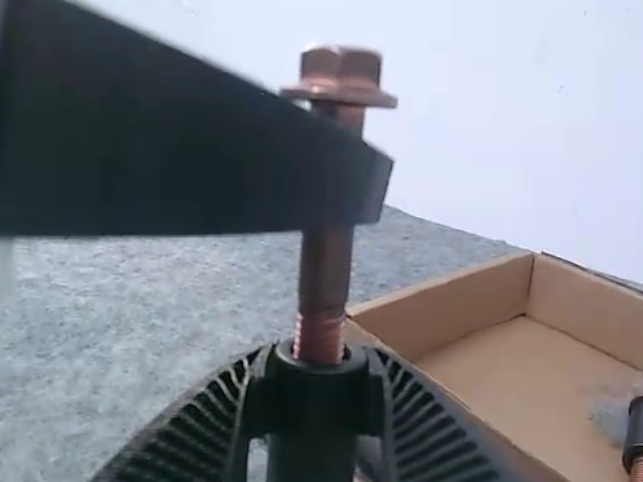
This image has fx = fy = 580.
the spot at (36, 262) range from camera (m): 0.38
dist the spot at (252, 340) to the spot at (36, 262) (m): 0.16
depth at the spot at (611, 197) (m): 0.40
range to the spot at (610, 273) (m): 0.41
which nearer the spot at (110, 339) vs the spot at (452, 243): spot at (110, 339)
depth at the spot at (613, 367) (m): 0.30
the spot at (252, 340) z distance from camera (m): 0.31
